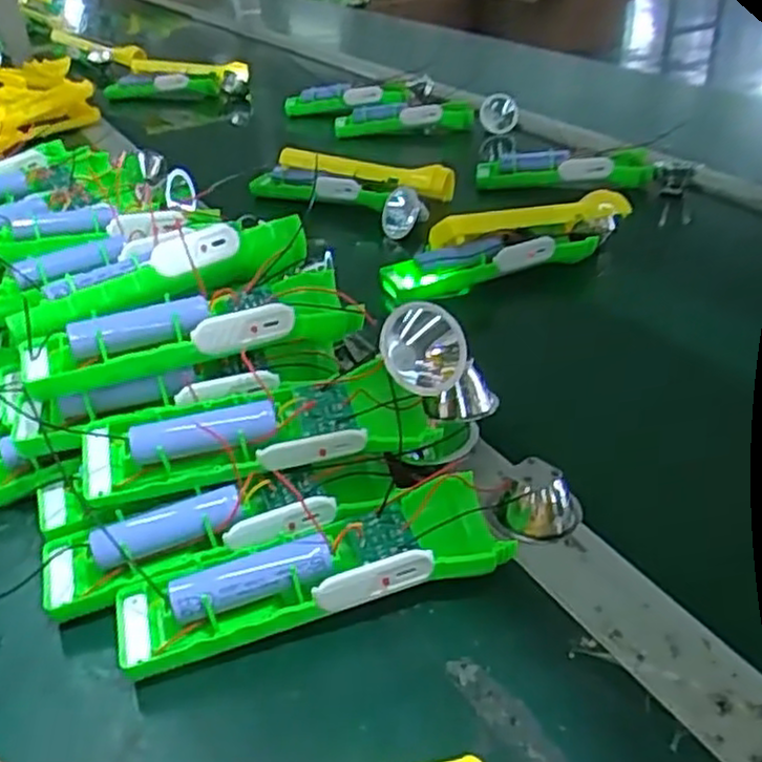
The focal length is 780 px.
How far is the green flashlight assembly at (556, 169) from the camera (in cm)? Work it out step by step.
Edges: (475, 170), (658, 169)
True size ≈ 17.7 cm
Apparent size = sqrt((658 - 475)^2 + (170 - 169)^2) = 183 px
Depth = focal length * true size / apparent size = 780 * 17.7 / 183 = 75.4 cm
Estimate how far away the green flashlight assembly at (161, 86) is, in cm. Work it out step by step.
Edges: (104, 89), (220, 88)
True size ≈ 17.6 cm
Apparent size = sqrt((220 - 104)^2 + (89 - 88)^2) = 116 px
Depth = focal length * true size / apparent size = 780 * 17.6 / 116 = 118.3 cm
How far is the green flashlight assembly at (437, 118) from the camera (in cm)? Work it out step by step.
Edges: (336, 118), (519, 115)
True size ≈ 22.1 cm
Apparent size = sqrt((519 - 336)^2 + (118 - 115)^2) = 183 px
Depth = focal length * true size / apparent size = 780 * 22.1 / 183 = 94.2 cm
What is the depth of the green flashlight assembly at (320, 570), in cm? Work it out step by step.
Edges: (115, 631), (568, 491)
True size ≈ 20.7 cm
Apparent size = sqrt((568 - 115)^2 + (631 - 491)^2) = 474 px
Depth = focal length * true size / apparent size = 780 * 20.7 / 474 = 34.1 cm
